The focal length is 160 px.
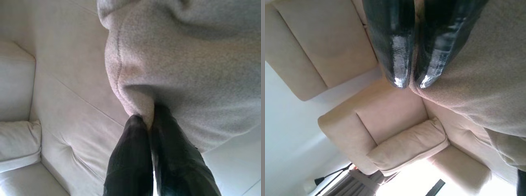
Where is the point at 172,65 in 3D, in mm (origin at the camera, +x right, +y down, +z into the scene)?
(16, -13, 64)

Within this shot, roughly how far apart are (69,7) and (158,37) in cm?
55.3

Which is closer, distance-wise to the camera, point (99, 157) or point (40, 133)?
point (99, 157)

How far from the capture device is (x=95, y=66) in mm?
502

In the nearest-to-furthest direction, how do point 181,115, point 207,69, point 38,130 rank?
point 207,69, point 181,115, point 38,130

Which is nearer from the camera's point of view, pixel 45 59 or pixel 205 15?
pixel 205 15

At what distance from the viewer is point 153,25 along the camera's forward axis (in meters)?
0.063

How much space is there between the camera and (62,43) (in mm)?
555

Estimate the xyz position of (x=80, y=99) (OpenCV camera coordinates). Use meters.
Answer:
(-0.173, 0.000, 0.569)

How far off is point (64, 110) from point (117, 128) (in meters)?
0.247

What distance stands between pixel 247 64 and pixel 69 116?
63.1cm

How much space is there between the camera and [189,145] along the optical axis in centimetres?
6.4

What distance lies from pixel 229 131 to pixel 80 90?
0.510 metres

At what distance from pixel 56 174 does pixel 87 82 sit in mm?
547

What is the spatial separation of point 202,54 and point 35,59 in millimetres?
752

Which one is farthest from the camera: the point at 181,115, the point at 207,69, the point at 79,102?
the point at 79,102

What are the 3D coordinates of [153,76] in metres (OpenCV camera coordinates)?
(0.009, -0.009, 0.067)

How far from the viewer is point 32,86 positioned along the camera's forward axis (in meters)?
0.722

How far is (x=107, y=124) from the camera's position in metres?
0.535

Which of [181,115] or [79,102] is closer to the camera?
[181,115]

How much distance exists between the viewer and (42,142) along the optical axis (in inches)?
30.89

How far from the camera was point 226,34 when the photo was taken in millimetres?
66

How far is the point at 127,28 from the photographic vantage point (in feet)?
0.215
